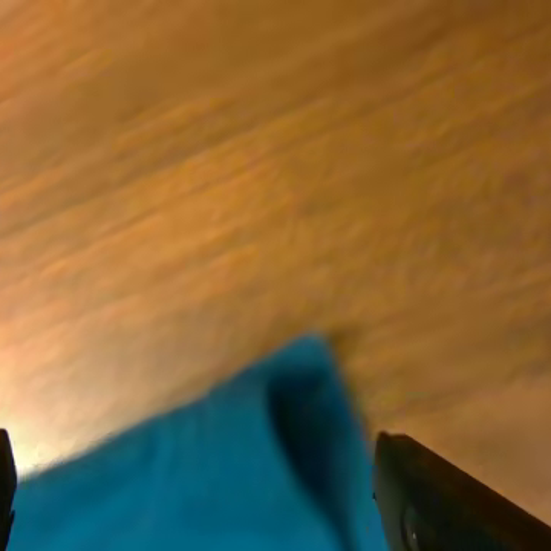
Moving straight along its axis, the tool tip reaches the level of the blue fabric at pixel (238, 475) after 5 centimeters.
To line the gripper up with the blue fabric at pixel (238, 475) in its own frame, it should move 1 centimeter right and 6 centimeters down.
